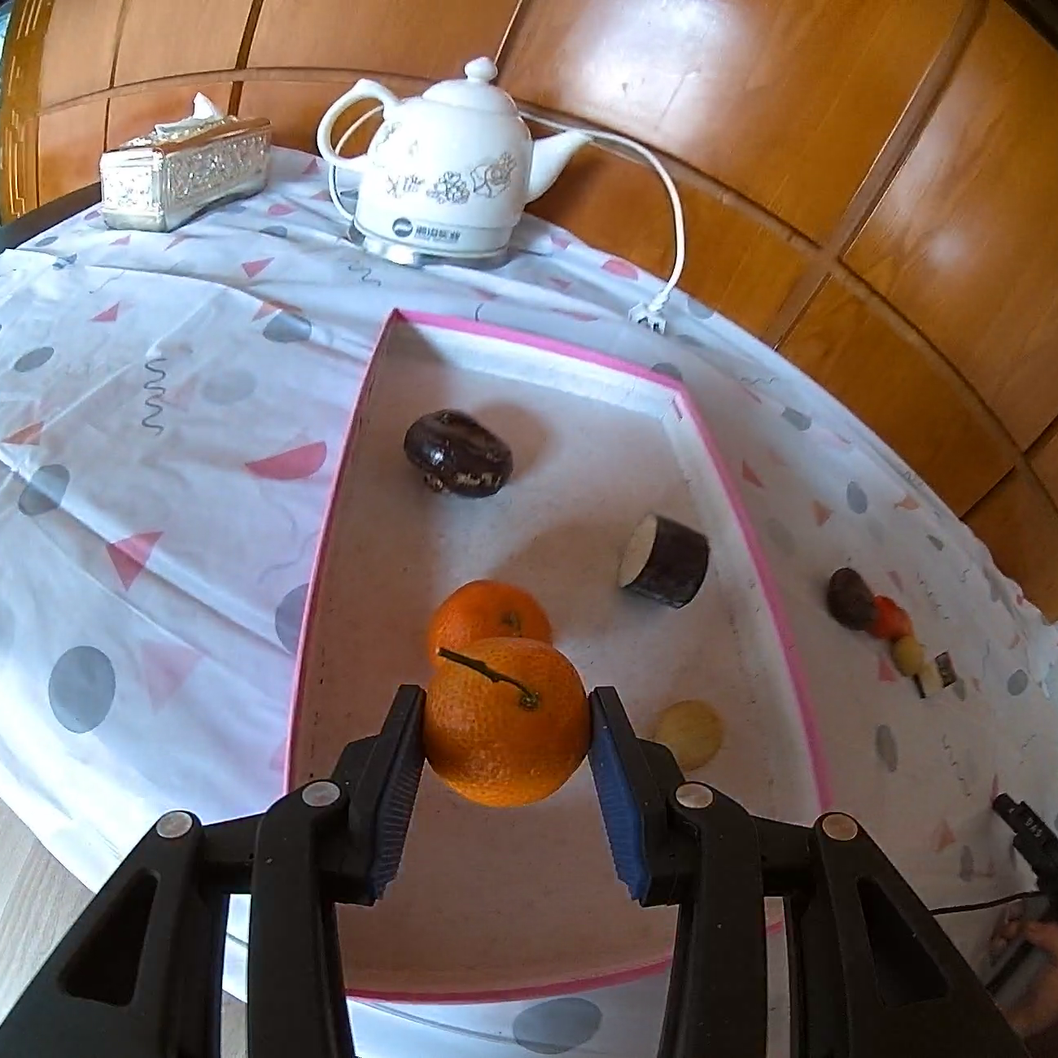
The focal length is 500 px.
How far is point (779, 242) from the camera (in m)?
0.37
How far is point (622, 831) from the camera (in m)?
0.08
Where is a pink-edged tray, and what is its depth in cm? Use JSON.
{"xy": [590, 461], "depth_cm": 25.8}
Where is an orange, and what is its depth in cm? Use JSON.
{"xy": [504, 719], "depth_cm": 9.6}
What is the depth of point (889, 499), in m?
0.38
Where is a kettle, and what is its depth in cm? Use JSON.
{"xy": [439, 193], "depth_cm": 30.7}
